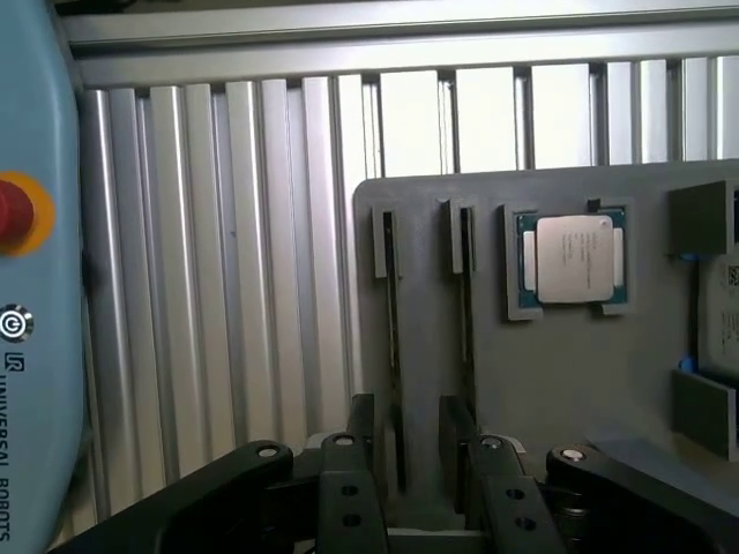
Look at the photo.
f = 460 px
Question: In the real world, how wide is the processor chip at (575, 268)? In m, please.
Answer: Just about 0.04 metres.

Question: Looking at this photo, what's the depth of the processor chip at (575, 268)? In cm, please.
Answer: Roughly 22 centimetres from the viewpoint.

